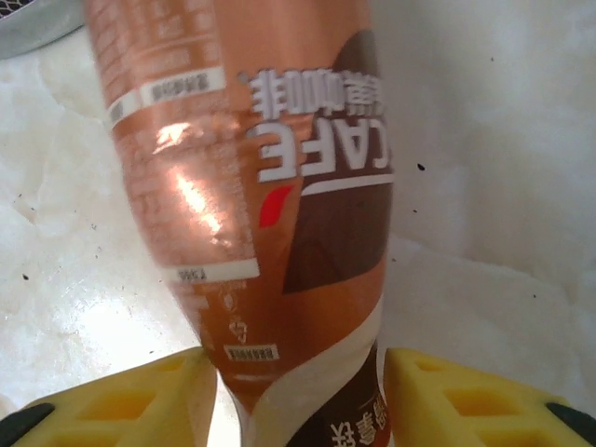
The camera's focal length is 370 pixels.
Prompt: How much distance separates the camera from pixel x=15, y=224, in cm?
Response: About 13 centimetres

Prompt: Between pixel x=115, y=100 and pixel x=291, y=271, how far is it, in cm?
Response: About 4 centimetres

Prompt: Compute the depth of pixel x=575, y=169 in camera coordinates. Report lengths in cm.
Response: About 10 centimetres

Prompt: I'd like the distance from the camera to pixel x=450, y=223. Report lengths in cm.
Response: About 11 centimetres

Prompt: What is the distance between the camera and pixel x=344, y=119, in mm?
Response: About 62 millimetres

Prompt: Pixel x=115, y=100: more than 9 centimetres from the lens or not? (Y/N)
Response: N

